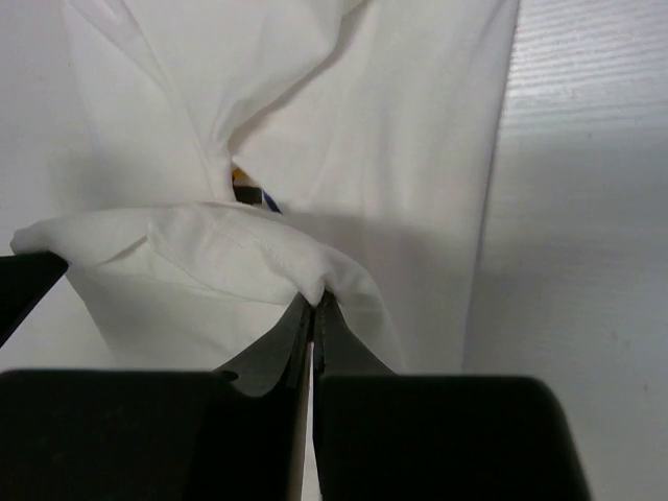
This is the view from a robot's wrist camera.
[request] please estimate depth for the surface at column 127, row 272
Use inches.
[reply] The surface at column 127, row 272 sits about 9.0 in away.
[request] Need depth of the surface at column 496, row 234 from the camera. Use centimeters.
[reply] Maybe 19.4 cm.
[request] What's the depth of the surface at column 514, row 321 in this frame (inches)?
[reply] It's about 7.9 in away.
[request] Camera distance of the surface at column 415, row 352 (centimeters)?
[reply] Estimated at 22.5 cm.
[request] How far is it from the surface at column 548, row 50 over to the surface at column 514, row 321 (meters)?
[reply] It's about 0.122 m.
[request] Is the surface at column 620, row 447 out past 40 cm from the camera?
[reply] nope
